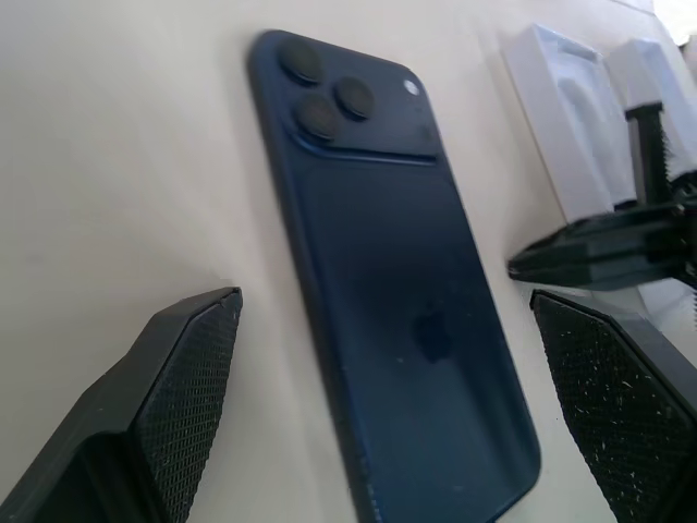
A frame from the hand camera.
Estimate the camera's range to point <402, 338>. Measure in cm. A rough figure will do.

The camera is 12 centimetres from point <402, 338>.

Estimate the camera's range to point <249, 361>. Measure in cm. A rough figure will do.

The camera is 10 centimetres from point <249, 361>.

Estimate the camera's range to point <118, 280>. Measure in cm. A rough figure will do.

The camera is 9 centimetres from point <118, 280>.

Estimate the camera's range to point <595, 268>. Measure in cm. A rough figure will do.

The camera is 17 centimetres from point <595, 268>.

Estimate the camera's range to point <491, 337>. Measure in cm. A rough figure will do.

The camera is 15 centimetres from point <491, 337>.

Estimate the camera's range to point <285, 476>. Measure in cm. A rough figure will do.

The camera is 10 centimetres from point <285, 476>.

